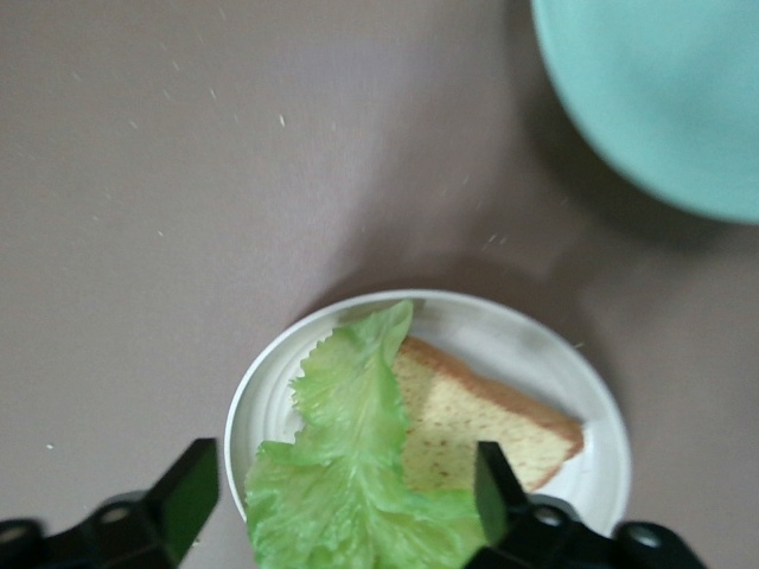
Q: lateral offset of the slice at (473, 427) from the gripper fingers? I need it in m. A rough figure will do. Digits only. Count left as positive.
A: -0.06
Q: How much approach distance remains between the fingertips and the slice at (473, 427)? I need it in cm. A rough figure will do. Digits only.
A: 6
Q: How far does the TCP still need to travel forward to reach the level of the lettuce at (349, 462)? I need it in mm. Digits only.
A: 46
